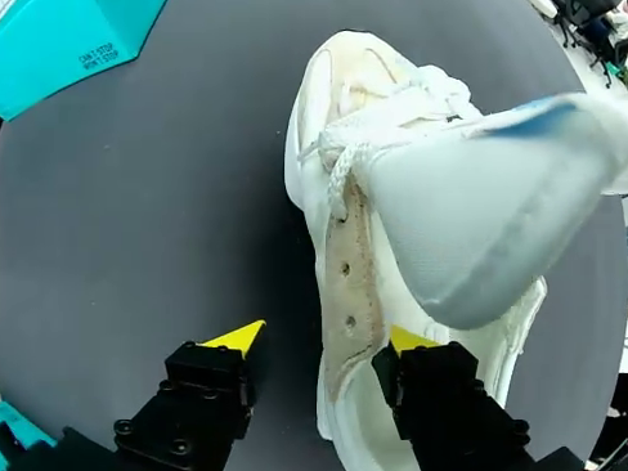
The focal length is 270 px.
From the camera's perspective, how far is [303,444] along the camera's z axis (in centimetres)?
15.8

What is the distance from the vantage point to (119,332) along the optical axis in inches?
6.35

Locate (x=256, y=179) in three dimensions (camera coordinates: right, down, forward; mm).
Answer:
(-40, -38, 182)

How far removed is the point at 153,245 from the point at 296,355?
4.96 inches

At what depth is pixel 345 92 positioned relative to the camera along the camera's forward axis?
117 millimetres

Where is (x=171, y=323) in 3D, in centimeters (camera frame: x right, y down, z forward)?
(-10.0, 6.3, 16.6)

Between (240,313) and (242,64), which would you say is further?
(242,64)

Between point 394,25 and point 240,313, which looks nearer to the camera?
point 240,313

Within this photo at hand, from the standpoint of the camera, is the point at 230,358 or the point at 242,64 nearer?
the point at 230,358

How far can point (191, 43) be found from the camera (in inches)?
7.76

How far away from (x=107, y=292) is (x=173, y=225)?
0.082 meters

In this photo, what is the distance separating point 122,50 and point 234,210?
0.215 metres

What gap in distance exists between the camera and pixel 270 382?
164 millimetres

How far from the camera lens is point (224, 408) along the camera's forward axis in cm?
6.5

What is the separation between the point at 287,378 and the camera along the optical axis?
0.542 ft

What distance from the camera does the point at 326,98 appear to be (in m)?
0.118

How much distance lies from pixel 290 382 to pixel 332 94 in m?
0.176
